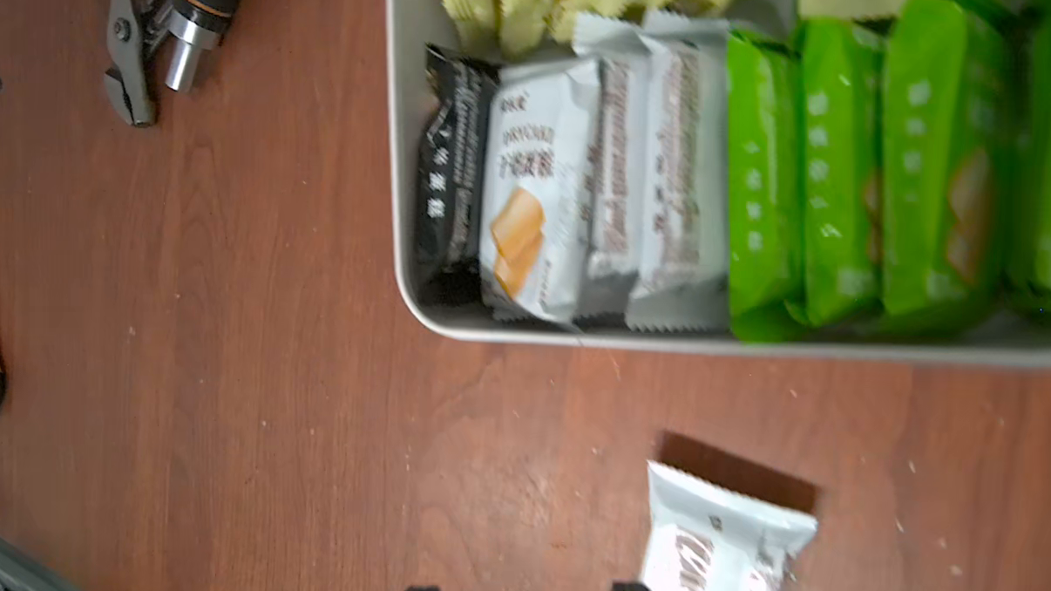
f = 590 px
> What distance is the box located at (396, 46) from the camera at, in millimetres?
Around 192 mm.
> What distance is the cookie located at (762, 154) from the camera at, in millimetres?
Around 153 mm.
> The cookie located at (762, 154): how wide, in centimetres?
Around 1.9 cm.
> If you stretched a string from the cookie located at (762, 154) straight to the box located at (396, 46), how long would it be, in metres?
Around 0.119 m.
